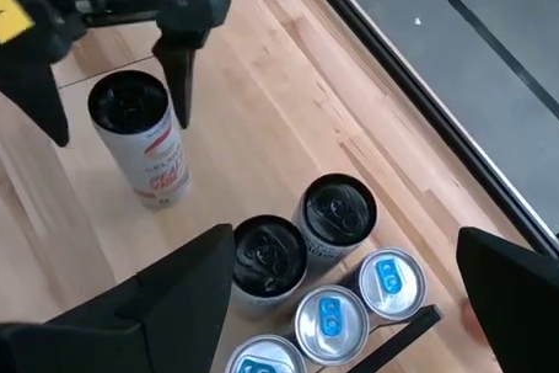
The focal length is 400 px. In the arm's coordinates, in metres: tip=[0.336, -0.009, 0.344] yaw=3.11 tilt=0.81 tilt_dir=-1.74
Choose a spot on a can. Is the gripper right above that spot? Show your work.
Can: pixel (139, 136)
Going straight down, the gripper lands at: (295, 311)
Error right in the picture ≈ -0.117 m
Error up in the picture ≈ 0.114 m
Picture right, in the arm's axes = (cos(yaw), sin(yaw)) = (cos(3.11), sin(3.11)) = (-1.000, 0.032)
Picture up, in the arm's axes = (-sin(yaw), cos(yaw)) = (-0.032, -1.000)
Move = error right × picture right + error up × picture up = -0.117 × (-1.000, 0.032) + 0.114 × (-0.032, -1.000) = (0.113, -0.118) m
Target = tip + move = (0.336, -0.009) + (0.113, -0.118) = (0.449, -0.127) m
Distance to move = √(0.113² + (-0.118)²) = 0.163 m
Lined up (within 0.02 m)? 0.163 ≥ 0.02, so no
